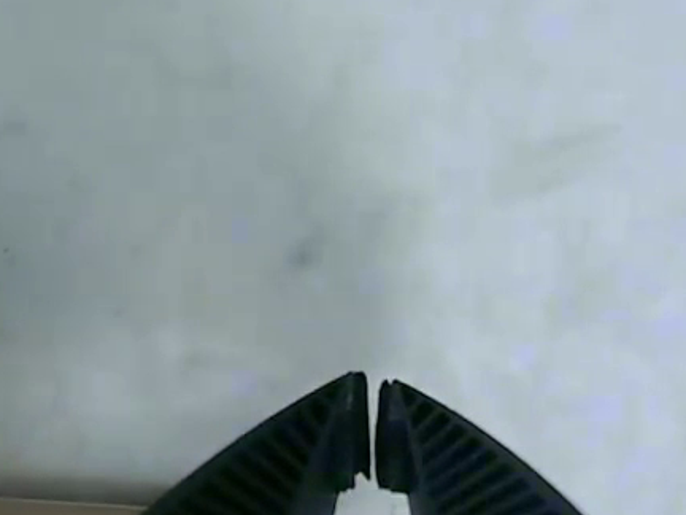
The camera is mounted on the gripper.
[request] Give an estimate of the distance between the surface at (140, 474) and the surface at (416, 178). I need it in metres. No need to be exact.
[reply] Best guess: 0.09 metres.
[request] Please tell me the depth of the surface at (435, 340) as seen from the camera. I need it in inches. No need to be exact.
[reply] Approximately 6 inches.
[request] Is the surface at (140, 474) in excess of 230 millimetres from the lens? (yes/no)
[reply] no
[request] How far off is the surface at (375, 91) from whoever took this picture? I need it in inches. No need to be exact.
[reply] I'd estimate 5 inches.
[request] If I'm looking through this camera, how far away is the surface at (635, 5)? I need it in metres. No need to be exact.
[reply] 0.12 metres, roughly.
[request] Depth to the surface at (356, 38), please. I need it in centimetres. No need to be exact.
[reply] Depth: 13 centimetres.
